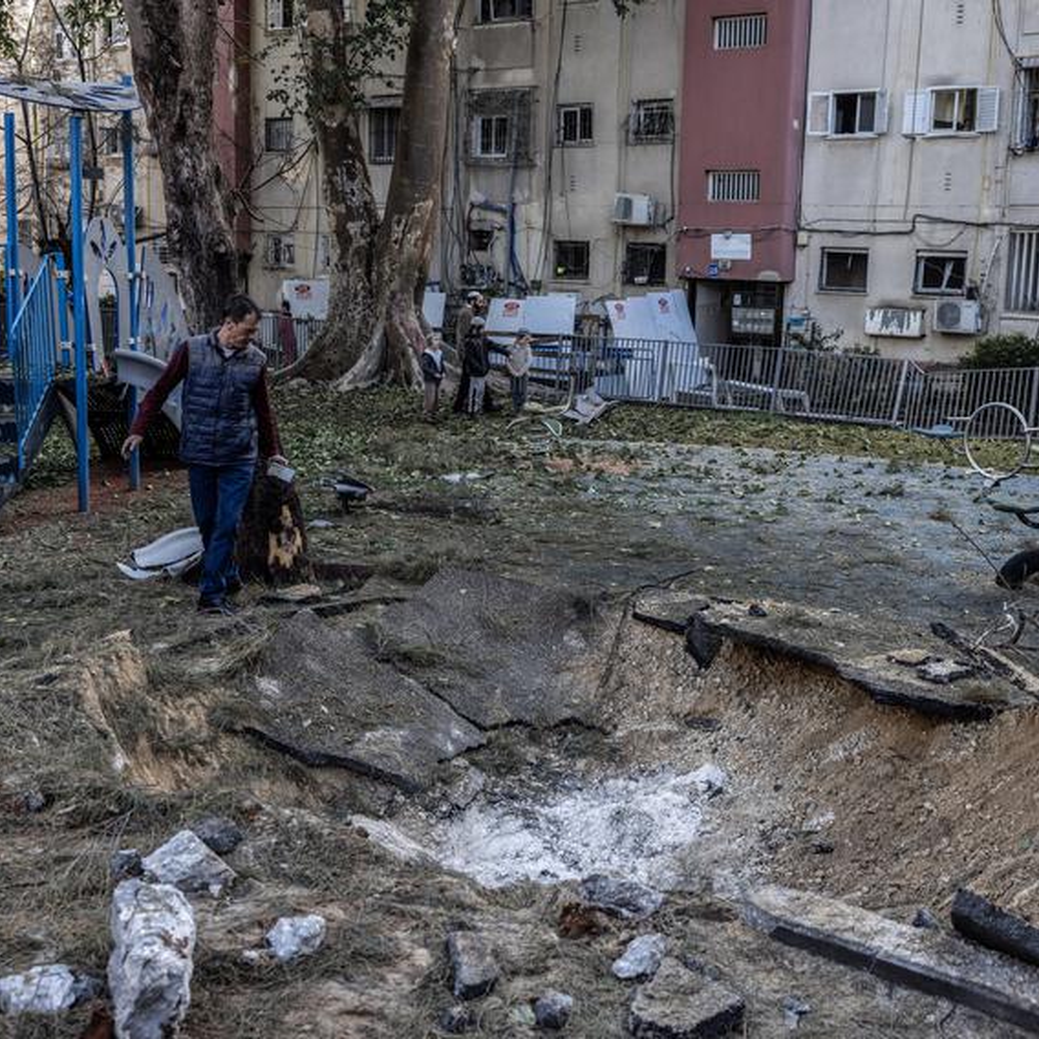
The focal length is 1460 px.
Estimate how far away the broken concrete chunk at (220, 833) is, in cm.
461.7
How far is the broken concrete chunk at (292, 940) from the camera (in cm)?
387.9
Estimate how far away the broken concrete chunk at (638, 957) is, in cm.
391.6
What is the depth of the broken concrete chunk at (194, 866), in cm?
427.7
